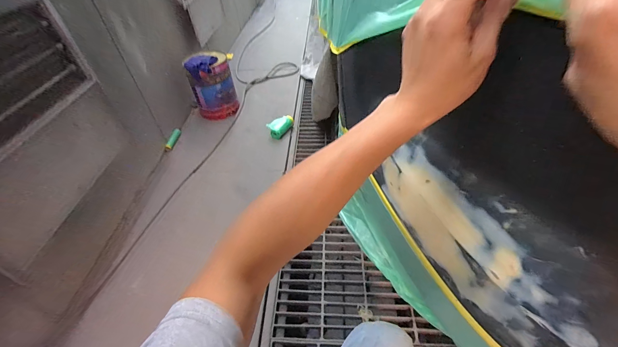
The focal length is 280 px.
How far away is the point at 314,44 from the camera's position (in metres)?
2.183

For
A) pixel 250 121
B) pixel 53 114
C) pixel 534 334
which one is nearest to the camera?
pixel 534 334

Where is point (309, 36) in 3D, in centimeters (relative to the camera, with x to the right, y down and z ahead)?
(0.5, -107.6, 220.8)

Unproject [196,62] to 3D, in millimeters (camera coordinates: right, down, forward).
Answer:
(-598, -589, 1499)

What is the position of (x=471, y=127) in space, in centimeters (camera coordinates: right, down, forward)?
(20.6, -5.9, 35.8)

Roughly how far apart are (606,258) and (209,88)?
5.548 feet

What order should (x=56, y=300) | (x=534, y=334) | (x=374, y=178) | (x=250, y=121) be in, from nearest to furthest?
(x=534, y=334), (x=374, y=178), (x=56, y=300), (x=250, y=121)

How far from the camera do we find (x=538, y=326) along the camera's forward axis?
12.31 inches

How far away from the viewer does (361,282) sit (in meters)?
1.024

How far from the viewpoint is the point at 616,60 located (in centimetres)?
13.8

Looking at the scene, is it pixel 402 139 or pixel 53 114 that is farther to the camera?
pixel 53 114

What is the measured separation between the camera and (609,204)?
0.859 feet

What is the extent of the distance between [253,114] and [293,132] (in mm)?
310

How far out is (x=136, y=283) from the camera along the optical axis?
1.138m

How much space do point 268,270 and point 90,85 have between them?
40.71 inches

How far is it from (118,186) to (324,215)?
121.3cm

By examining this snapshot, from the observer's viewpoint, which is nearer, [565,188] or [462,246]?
[565,188]

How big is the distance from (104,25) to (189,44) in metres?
0.715

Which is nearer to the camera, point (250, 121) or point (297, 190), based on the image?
point (297, 190)

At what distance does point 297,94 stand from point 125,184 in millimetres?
1153

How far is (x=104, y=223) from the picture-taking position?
104.9cm

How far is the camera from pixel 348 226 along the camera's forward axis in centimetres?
100.2

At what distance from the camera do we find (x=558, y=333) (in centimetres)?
29.8
